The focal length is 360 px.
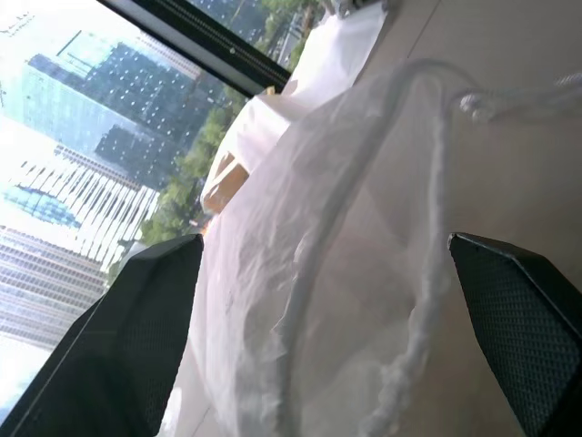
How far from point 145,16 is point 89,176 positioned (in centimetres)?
44.7

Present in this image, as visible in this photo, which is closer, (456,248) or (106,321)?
(106,321)

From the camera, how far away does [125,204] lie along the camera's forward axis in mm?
1043

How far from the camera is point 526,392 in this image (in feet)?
0.223

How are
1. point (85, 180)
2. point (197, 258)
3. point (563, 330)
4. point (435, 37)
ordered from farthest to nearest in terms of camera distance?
point (85, 180) → point (435, 37) → point (197, 258) → point (563, 330)

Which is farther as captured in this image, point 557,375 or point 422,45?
point 422,45

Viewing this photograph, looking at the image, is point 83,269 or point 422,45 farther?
point 83,269

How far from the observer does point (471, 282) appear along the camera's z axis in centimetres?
9.0

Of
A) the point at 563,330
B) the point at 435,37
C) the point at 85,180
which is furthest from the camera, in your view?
the point at 85,180

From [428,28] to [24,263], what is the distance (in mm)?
1095

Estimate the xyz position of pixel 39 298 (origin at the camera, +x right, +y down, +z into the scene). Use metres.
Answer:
(-0.695, 0.216, 0.982)

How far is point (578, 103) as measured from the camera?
166 millimetres

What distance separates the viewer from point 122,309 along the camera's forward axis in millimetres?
62

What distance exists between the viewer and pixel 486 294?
0.271 ft

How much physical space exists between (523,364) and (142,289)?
0.244 ft

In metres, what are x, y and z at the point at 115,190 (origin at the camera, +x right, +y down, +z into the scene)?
(-0.502, -0.086, 1.027)

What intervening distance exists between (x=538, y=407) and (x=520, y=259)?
0.090ft

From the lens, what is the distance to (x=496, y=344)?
0.078 meters

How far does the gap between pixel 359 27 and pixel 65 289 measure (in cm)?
100.9

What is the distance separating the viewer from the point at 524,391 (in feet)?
0.225

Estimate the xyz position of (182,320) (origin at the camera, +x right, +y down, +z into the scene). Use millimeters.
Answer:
(-26, 24, 87)

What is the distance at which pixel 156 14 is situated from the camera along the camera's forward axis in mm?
833

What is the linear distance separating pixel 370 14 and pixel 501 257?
47.8cm
